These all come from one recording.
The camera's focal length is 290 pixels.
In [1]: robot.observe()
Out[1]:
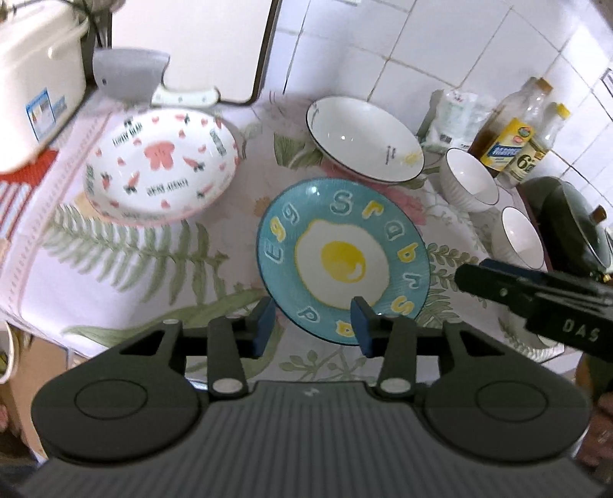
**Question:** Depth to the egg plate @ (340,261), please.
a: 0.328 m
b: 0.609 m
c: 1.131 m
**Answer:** a

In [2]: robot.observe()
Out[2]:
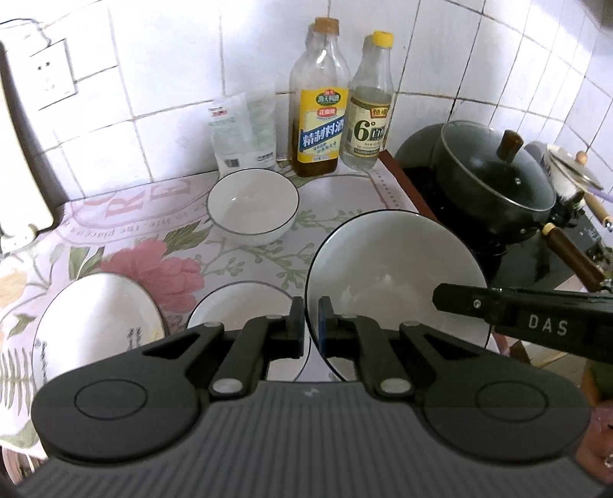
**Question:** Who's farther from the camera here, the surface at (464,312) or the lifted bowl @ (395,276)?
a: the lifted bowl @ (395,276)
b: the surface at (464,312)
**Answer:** a

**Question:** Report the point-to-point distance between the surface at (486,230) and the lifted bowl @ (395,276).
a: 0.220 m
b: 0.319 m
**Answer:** b

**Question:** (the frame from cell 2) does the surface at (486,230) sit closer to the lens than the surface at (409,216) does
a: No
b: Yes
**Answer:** a

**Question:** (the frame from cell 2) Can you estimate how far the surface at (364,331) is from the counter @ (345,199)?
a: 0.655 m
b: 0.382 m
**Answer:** b

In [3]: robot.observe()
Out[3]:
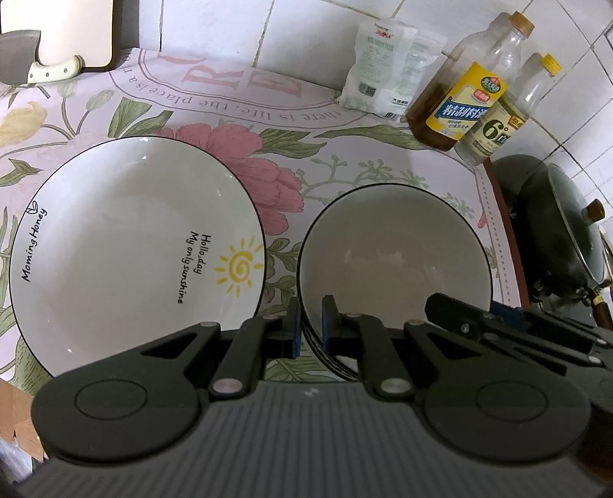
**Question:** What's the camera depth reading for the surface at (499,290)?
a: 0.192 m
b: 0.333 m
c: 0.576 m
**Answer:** b

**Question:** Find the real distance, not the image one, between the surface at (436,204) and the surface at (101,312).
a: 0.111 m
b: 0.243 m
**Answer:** b

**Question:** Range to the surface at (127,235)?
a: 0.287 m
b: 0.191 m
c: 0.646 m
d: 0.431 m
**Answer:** b

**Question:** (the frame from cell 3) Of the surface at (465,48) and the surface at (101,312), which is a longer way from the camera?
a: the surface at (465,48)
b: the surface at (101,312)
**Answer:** a

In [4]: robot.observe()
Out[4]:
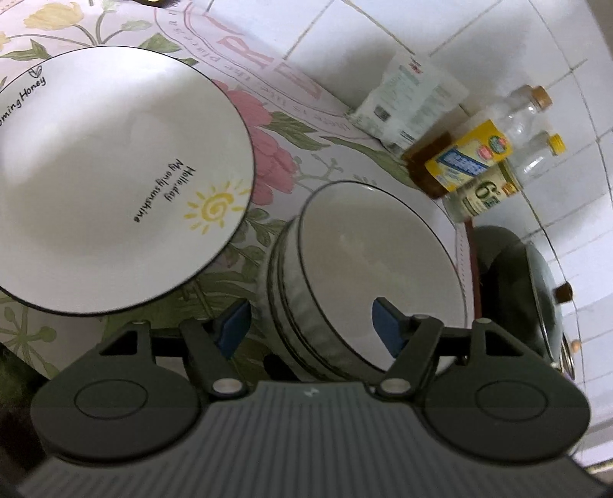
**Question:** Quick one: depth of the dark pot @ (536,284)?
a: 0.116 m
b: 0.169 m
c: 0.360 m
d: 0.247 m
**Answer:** c

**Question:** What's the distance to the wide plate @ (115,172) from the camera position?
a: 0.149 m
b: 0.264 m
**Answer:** a

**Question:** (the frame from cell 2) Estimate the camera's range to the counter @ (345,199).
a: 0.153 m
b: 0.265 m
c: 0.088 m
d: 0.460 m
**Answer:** d

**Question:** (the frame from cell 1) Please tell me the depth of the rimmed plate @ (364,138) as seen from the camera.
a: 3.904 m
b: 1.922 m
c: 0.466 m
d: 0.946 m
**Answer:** c

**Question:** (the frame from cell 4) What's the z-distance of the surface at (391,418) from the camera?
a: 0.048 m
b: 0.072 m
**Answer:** a

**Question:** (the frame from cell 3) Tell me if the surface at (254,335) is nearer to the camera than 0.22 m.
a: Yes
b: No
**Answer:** a

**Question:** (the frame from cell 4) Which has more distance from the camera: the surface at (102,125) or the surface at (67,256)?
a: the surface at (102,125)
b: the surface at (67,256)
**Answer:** a

